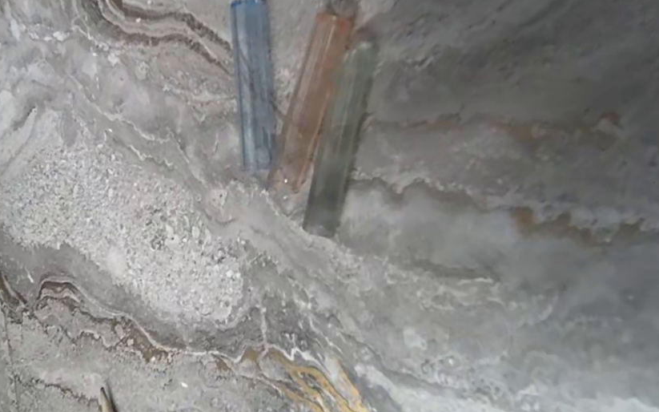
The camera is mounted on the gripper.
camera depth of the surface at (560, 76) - 5.2 in
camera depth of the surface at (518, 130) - 5.4 in
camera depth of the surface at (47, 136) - 8.6 in
